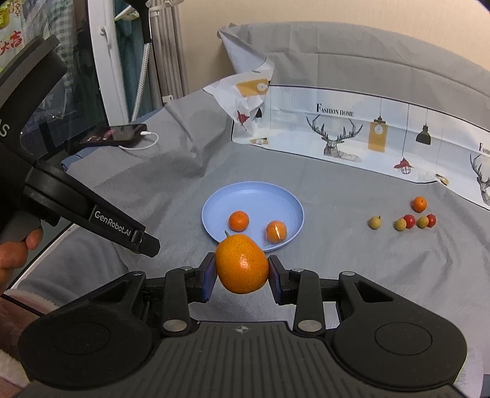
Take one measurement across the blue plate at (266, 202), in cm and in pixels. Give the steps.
Real span ~ 19.7 cm
Edges: (204, 204), (302, 225)
Span in pixels = sqrt((302 - 204)**2 + (225 - 204)**2) = 100 px
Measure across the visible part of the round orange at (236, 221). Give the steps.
Real span ~ 3.8 cm
Edges: (228, 221), (249, 221)
Span in pixels = 249 - 228 = 21 px
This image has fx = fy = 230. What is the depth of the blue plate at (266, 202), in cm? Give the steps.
Depth = focal length * real span / span in pixels = 230 * 19.7 / 100 = 45.3 cm
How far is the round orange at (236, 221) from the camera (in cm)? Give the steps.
Depth = focal length * real span / span in pixels = 230 * 3.8 / 21 = 41.6 cm
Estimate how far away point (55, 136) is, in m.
1.104
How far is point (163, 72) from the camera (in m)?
0.854
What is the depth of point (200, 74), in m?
1.019
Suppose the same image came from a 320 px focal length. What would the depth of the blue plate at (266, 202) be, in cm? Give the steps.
Depth = focal length * real span / span in pixels = 320 * 19.7 / 100 = 63.0 cm
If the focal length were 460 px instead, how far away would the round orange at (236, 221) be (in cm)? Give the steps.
Depth = focal length * real span / span in pixels = 460 * 3.8 / 21 = 83.2 cm
